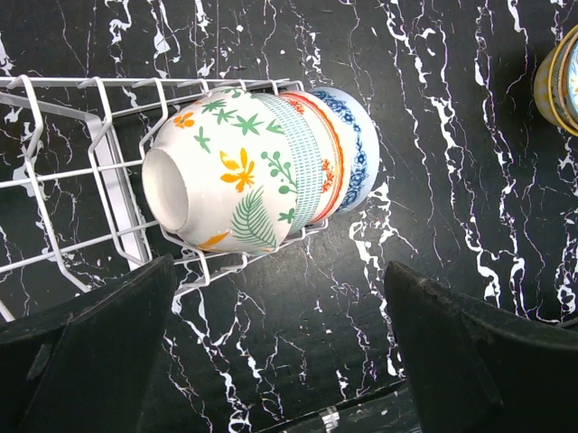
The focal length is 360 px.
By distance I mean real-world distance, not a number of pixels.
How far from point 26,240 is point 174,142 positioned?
258mm

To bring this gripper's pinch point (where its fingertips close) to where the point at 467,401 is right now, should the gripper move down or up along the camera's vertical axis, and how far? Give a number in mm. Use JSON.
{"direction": "down", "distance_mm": 24}

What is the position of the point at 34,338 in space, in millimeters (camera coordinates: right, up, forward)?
(-46, -22, 65)

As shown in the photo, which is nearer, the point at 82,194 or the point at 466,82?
the point at 82,194

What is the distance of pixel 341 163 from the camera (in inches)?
10.34

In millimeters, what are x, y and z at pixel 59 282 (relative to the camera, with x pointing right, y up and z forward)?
(-233, -67, 366)

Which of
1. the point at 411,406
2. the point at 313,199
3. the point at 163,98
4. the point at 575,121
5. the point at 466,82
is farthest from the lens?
the point at 411,406

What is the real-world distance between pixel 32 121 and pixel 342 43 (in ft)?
1.059

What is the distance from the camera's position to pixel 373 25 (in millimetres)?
375

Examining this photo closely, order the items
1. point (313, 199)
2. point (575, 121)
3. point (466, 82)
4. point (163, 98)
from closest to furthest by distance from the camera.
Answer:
1. point (163, 98)
2. point (313, 199)
3. point (575, 121)
4. point (466, 82)

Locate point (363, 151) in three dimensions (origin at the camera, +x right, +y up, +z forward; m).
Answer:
(0.064, 0.054, 0.281)

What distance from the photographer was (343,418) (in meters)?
0.441

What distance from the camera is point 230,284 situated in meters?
0.393

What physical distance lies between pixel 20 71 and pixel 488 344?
0.426 meters

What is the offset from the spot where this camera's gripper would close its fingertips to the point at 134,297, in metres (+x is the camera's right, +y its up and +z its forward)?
(-0.043, -0.005, -0.043)

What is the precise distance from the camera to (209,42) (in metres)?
0.354

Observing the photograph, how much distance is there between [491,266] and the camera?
43.8 cm

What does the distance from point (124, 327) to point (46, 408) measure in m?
0.032

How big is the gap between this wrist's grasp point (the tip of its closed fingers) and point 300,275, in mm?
259

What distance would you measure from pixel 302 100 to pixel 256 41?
0.456 ft

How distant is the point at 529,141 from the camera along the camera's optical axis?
0.421 m

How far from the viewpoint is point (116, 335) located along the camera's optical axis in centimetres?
9.6

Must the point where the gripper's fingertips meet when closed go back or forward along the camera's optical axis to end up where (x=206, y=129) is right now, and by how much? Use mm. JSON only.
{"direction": "forward", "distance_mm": 52}

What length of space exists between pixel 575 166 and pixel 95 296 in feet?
1.782

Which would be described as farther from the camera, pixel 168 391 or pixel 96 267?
pixel 168 391

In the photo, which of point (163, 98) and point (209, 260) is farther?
point (209, 260)

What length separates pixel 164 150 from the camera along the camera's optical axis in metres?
0.202
